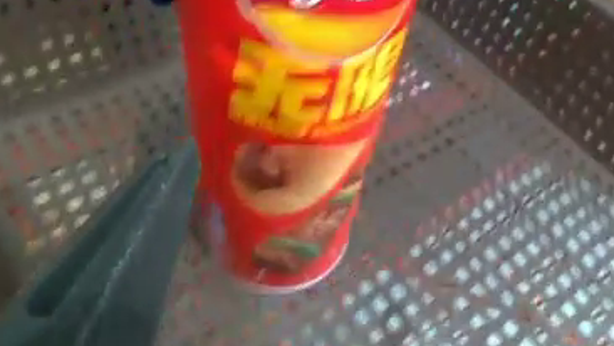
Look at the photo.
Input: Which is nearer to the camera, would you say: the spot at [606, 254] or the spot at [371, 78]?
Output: spot at [371, 78]
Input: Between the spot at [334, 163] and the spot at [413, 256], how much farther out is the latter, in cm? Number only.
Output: 7.8
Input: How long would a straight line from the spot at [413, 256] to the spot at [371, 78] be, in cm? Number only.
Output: 12.7
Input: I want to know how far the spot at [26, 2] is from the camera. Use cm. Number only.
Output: 26.7
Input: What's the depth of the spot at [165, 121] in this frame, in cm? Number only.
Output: 29.8
